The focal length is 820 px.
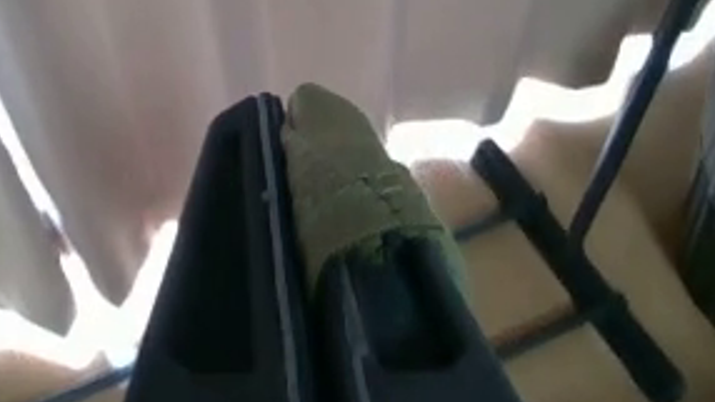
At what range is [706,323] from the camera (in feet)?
3.47

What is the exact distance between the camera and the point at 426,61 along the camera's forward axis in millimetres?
1000

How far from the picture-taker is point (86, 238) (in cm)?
87.4

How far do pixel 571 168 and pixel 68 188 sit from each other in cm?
68.9

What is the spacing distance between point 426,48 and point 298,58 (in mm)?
176

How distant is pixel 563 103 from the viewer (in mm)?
1219

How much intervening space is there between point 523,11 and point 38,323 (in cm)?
69.2

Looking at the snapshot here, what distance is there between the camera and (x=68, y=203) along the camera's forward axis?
2.680ft

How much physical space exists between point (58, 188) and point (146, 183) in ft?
0.48

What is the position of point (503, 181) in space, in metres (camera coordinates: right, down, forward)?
(0.190, -0.029, 1.133)

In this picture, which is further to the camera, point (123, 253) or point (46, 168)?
point (123, 253)

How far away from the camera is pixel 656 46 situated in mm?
780

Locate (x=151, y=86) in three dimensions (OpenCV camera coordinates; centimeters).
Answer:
(-20.7, -11.6, 79.6)

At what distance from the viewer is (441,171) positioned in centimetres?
115.2

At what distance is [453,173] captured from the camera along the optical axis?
115.1cm

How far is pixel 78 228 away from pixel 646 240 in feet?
2.34

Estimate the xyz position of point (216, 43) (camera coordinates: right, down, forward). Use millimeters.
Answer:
(-133, -149, 751)

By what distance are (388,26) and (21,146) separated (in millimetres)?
397

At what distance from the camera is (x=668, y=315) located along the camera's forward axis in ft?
3.47
